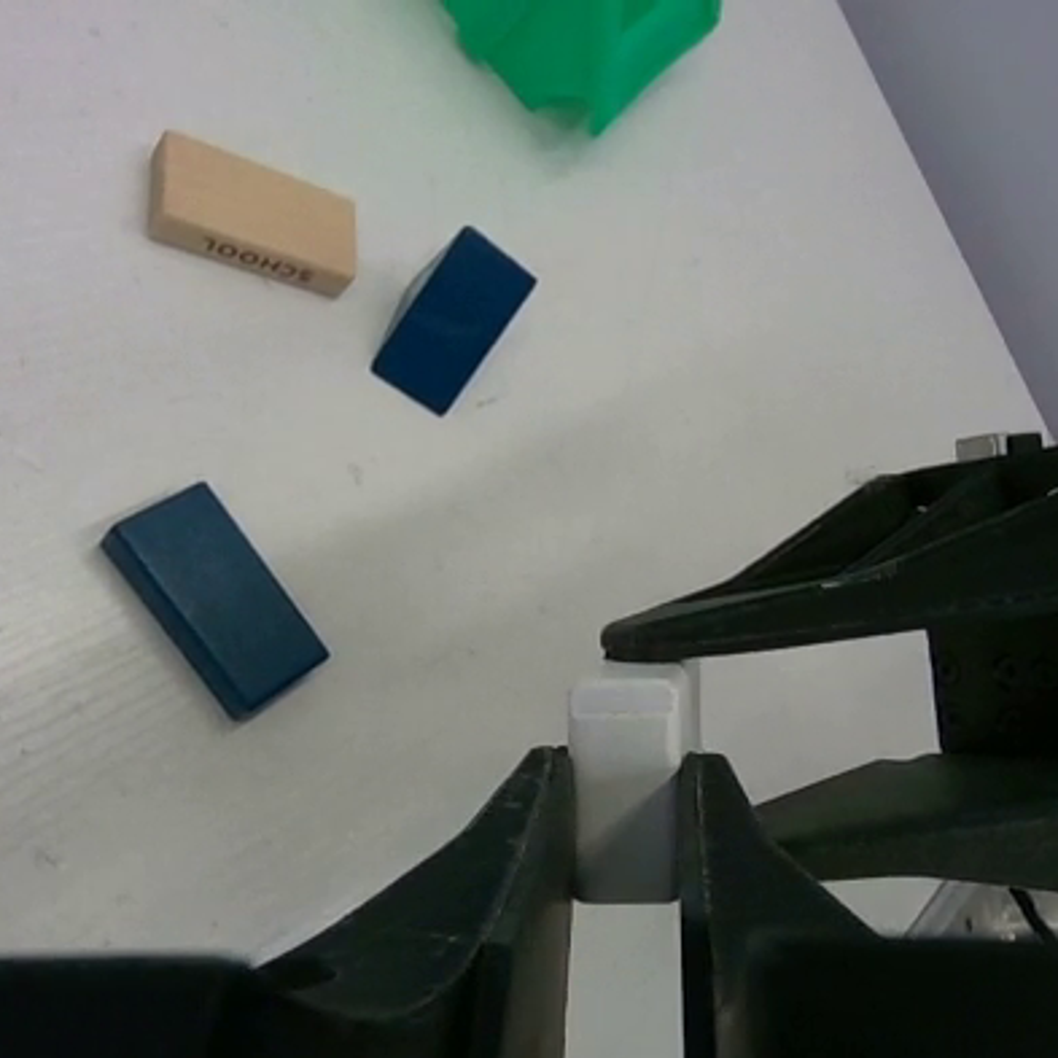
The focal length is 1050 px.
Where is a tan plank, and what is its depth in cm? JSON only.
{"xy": [251, 214], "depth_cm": 32.2}
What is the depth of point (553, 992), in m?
0.11
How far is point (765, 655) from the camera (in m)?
0.44
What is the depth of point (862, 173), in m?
0.62
